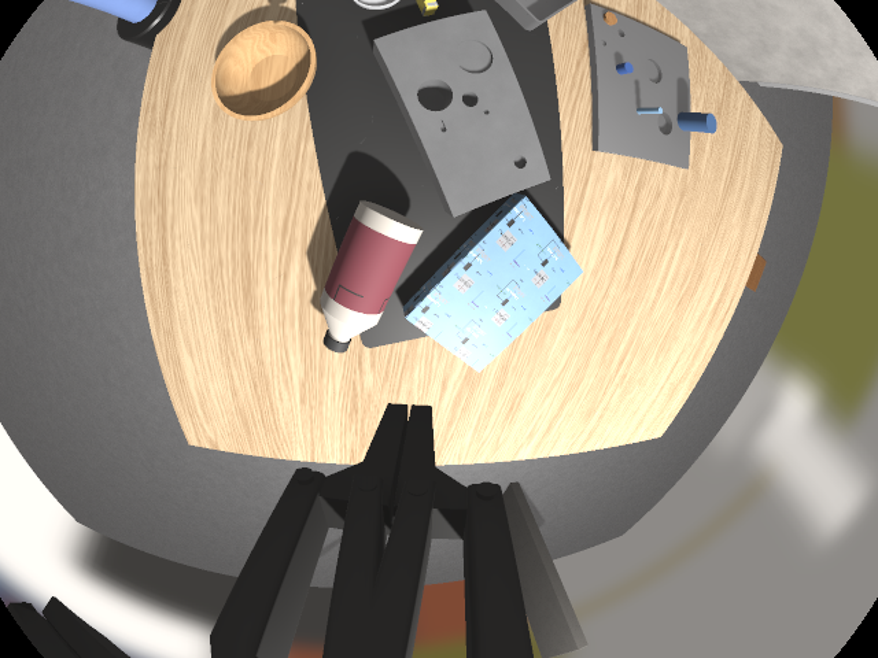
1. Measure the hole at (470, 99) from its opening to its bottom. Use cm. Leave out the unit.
2.1
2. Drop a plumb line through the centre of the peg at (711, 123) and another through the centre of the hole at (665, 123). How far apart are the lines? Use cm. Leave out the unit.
4.5
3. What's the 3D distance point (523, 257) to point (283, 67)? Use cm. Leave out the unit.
33.4
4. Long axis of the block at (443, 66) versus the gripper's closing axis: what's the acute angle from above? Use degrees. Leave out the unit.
66
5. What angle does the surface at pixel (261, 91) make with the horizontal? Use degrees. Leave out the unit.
1
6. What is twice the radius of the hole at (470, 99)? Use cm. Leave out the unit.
1.6
